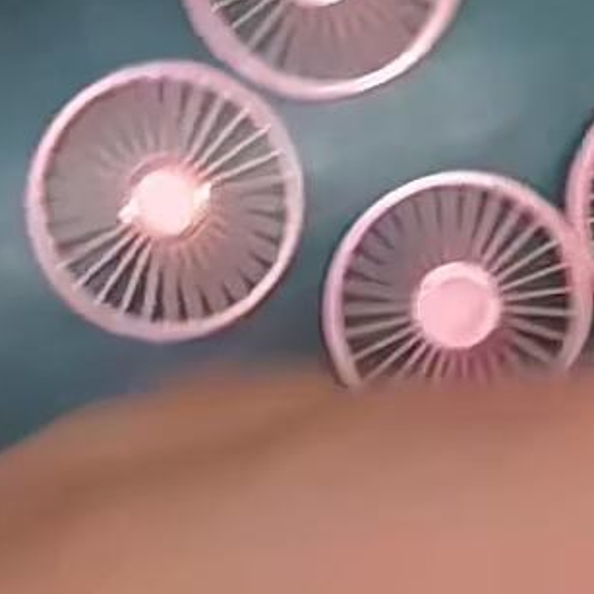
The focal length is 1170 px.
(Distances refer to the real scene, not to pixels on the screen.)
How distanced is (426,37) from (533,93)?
0.043 metres

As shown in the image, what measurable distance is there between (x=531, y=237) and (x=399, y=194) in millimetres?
48

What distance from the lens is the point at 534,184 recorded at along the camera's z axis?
1.327 feet

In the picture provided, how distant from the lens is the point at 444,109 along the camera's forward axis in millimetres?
396

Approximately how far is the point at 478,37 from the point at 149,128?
11.4cm

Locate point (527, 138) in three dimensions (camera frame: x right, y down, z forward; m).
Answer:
(0.080, -0.055, 0.403)

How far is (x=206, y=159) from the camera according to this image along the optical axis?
1.275ft

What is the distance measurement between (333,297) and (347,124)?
0.189 ft

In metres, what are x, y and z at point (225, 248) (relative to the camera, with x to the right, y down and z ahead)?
(-0.024, -0.016, 0.388)

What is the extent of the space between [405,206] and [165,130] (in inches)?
3.32

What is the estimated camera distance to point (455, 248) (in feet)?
1.309

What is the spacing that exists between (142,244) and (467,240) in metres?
0.110

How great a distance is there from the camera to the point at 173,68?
38.2 centimetres

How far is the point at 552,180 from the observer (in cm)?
40.7

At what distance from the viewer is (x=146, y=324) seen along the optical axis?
1.286ft

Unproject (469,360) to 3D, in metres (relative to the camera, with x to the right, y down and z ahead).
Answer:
(0.060, 0.022, 0.404)

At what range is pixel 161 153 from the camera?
1.265 feet

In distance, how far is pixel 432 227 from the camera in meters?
0.400
